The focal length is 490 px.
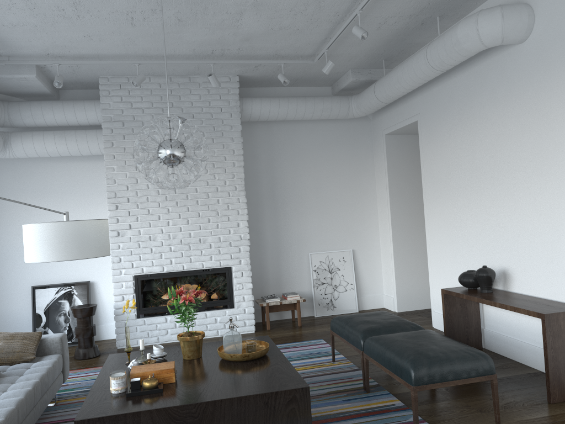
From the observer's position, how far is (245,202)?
611cm

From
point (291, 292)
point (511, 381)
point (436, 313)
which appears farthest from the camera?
point (291, 292)

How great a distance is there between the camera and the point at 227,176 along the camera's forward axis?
6064mm

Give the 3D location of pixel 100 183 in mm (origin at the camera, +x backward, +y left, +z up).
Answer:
(-6314, 2346, 374)

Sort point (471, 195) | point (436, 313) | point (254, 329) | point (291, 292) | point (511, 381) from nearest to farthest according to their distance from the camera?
point (511, 381) → point (471, 195) → point (436, 313) → point (254, 329) → point (291, 292)

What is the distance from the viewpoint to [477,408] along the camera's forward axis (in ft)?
11.1

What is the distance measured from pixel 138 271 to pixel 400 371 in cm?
365

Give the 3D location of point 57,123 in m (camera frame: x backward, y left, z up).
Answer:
(-5.85, 2.69, 1.05)

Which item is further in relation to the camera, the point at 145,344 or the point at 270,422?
the point at 145,344

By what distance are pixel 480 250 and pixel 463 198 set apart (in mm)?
567

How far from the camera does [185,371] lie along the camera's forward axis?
3.35 meters

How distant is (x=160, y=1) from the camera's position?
12.1ft

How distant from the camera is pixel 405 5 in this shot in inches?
173

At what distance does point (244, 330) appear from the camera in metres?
6.06

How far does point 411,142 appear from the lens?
22.3 ft

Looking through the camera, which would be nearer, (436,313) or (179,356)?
(179,356)

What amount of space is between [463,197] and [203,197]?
2980mm

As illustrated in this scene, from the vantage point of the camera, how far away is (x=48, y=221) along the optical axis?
20.3 feet

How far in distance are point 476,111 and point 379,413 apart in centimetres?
293

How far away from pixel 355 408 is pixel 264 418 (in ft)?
3.08

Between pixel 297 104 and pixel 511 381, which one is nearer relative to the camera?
pixel 511 381

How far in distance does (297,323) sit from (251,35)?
363 centimetres

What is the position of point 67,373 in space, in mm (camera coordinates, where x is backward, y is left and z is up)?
(-4212, 1850, -1389)
